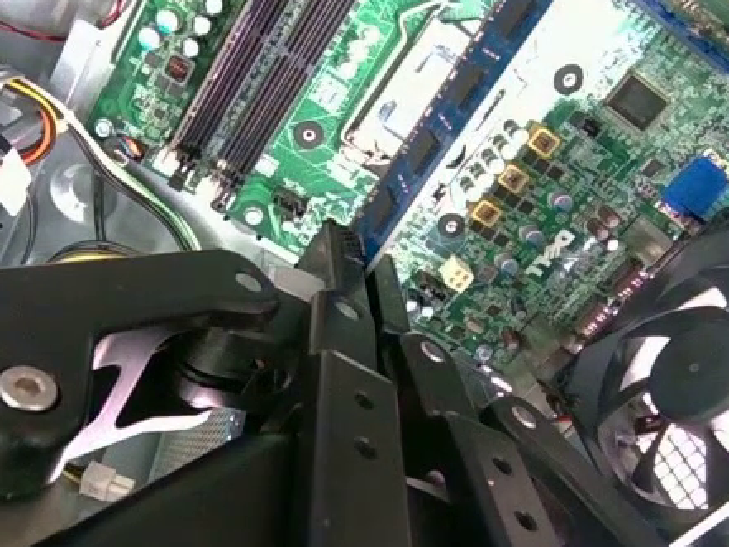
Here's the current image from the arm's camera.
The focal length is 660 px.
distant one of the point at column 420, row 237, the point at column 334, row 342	the point at column 420, row 237
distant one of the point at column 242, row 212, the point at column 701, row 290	the point at column 242, row 212
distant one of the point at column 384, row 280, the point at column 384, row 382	the point at column 384, row 280
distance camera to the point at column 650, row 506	20.9cm
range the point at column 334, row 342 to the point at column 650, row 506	15.1cm
